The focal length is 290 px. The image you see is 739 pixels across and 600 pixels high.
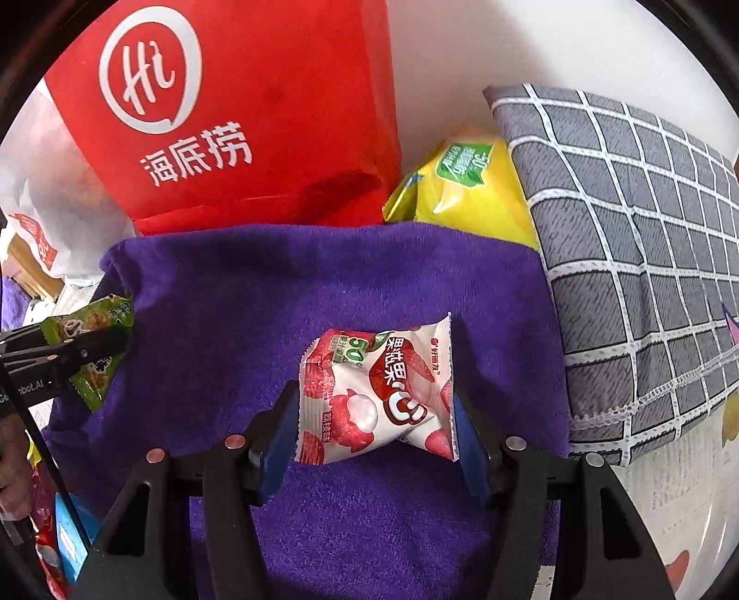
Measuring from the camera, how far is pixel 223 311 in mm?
167

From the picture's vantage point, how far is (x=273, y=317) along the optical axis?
16.0 cm

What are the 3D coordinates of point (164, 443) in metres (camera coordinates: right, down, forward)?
(-0.130, 0.080, 0.126)

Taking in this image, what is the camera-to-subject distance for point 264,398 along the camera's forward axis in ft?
0.451

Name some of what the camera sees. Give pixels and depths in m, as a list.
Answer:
- pink-and-white lychee packet (376, 392): 0.105 m

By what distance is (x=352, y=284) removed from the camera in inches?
6.21

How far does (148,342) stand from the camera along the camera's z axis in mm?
163

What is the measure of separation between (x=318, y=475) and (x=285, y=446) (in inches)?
1.90

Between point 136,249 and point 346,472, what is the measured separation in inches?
9.53

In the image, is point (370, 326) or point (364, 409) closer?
point (364, 409)

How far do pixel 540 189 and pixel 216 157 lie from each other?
0.173 m

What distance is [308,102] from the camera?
9.7 centimetres

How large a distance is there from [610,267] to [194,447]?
0.238 metres

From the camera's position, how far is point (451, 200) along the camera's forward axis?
142 millimetres

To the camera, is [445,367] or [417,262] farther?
[417,262]

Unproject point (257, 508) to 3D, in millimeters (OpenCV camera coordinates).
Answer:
(-58, 96, 107)

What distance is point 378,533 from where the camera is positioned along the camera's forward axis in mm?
98

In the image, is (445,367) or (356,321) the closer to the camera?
(445,367)
